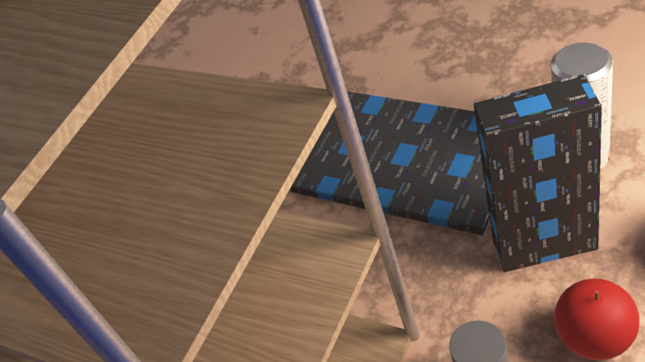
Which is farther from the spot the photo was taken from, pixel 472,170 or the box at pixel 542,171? pixel 472,170
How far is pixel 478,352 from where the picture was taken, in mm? 625 millimeters
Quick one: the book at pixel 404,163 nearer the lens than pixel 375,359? no
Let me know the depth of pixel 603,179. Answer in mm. 787 millimeters
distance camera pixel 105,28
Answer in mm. 334 millimeters
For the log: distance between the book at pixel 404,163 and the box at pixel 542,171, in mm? 222 millimeters
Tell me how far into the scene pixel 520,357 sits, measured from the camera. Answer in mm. 687 millimeters
